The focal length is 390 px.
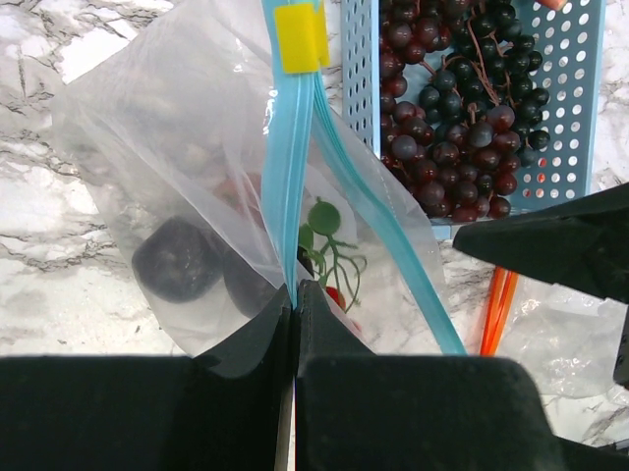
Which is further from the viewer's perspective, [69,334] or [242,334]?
[69,334]

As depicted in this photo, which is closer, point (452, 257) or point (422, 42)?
point (422, 42)

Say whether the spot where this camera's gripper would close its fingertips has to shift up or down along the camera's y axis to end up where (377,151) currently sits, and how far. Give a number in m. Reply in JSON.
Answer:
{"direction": "up", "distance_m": 0.081}

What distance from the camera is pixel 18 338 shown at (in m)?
0.293

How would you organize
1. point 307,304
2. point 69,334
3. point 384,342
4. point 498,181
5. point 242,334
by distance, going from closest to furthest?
point 242,334, point 307,304, point 69,334, point 498,181, point 384,342

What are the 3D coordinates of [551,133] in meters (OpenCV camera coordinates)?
(0.219, -0.100, 0.358)

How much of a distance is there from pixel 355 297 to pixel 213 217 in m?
0.162

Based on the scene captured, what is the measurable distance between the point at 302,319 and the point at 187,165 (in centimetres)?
22.9

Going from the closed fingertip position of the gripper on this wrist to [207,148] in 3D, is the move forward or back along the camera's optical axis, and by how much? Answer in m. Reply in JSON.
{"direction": "forward", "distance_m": 0.146}

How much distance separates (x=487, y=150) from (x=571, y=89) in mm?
103

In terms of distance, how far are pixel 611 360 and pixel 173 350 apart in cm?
53.9

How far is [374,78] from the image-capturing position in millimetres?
262

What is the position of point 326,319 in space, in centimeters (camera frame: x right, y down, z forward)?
(0.2, 2.1, 10.1)

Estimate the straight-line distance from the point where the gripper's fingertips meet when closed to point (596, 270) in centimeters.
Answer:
12.4

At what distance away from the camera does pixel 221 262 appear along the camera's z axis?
300 mm

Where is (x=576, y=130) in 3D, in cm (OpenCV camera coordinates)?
(22.8, -9.8, 33.6)

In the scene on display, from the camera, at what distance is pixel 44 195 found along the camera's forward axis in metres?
0.285

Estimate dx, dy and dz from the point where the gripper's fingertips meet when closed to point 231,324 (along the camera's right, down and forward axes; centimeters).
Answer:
(-6.5, 5.1, 17.2)

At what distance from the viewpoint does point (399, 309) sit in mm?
391

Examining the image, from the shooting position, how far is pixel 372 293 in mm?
380

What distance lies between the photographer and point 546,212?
157mm

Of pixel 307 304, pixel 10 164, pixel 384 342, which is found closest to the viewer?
pixel 307 304

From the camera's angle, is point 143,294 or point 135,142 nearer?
point 135,142

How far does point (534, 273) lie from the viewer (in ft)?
0.585

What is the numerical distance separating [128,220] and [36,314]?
0.100 metres

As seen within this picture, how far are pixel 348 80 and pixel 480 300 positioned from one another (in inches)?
10.64

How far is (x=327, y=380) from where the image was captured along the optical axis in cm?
3.2
